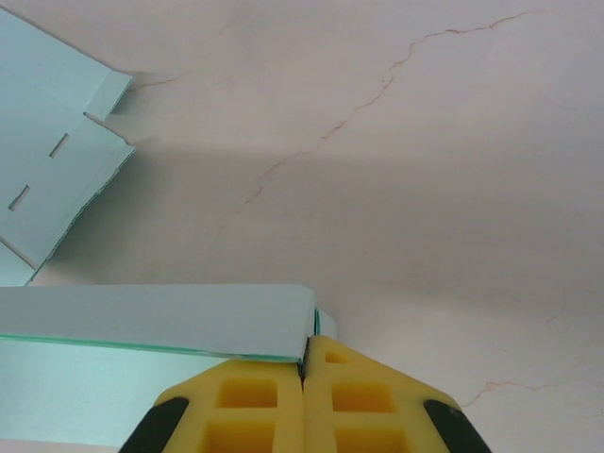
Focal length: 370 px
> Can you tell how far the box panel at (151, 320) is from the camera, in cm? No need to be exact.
9
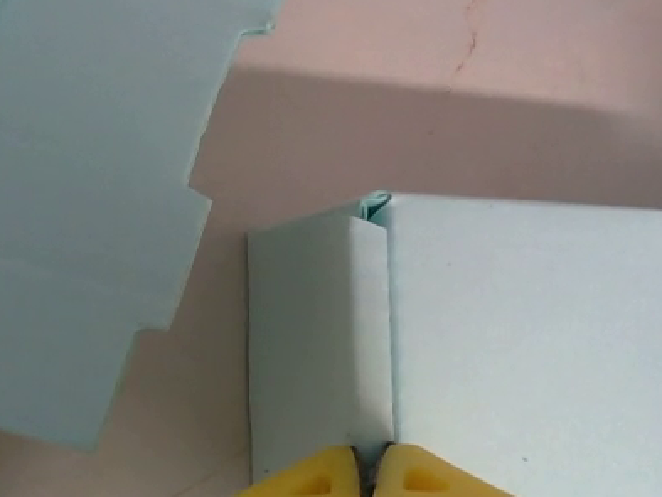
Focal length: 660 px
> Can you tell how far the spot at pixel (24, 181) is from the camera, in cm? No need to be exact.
9
